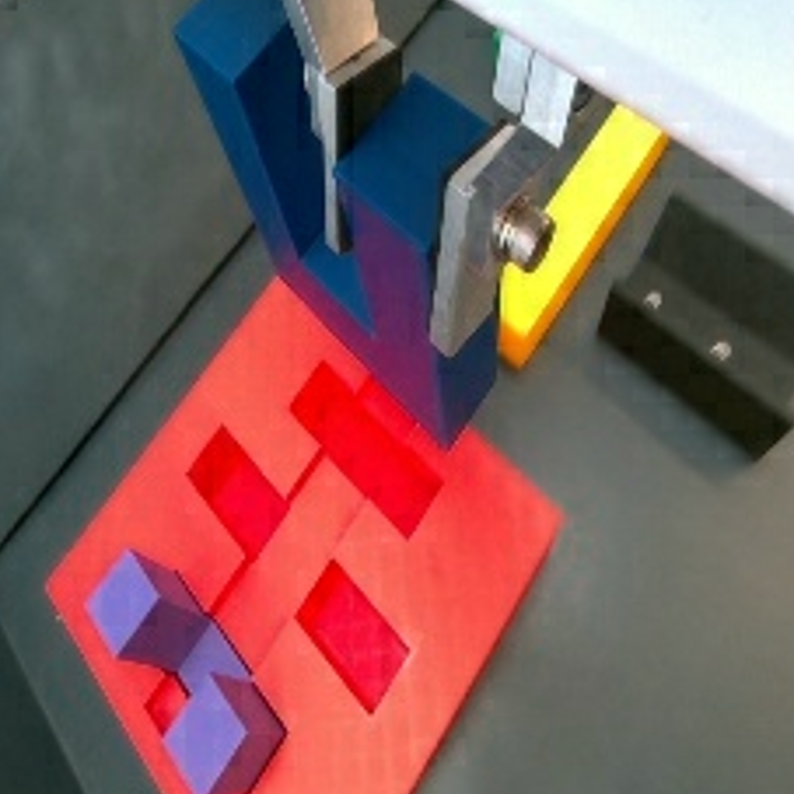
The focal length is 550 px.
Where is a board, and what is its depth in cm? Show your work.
Pixel: (459, 526)
Opposite edges: (126, 472), (454, 718)
Size in the image = sqrt((454 - 126)^2 + (718 - 472)^2) = 410 px
Real size: about 23.8 cm
Depth = focal length * real size / size in the image = 550 * 23.8 / 410 = 31.9 cm
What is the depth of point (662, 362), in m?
0.367
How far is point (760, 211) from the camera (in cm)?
41.4
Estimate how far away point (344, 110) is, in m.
0.139
